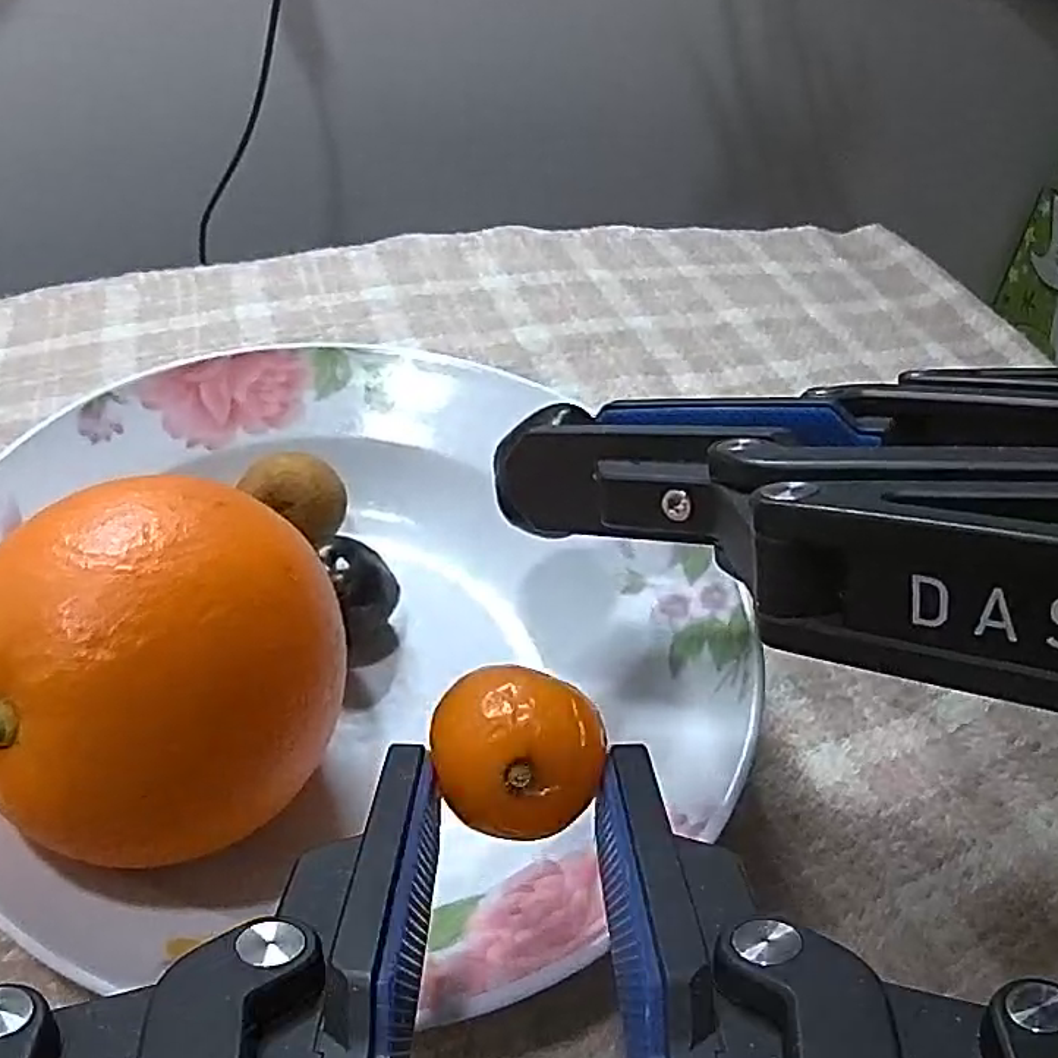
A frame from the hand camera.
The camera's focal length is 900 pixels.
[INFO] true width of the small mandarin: 2 cm
